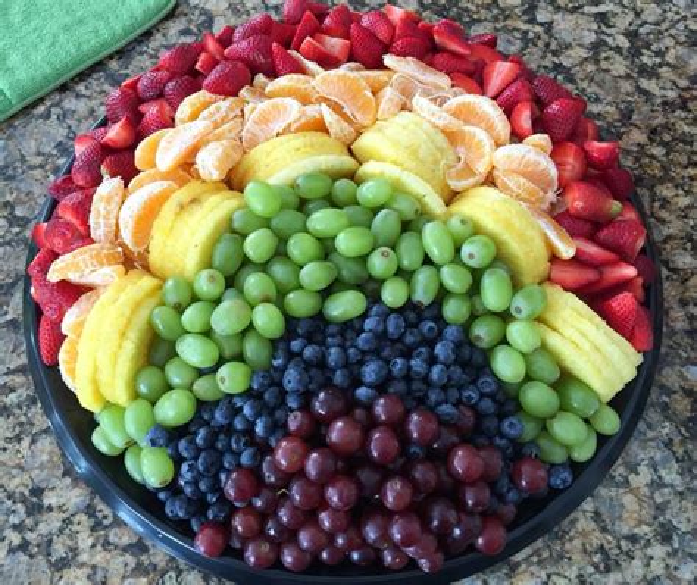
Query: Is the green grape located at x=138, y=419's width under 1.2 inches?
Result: yes
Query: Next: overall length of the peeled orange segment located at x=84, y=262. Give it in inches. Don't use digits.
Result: two inches
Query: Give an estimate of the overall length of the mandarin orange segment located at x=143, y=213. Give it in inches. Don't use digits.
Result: two inches
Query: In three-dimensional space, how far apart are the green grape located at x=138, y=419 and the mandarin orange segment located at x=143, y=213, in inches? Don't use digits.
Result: five inches
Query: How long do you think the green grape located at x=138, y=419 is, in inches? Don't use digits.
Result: one inch
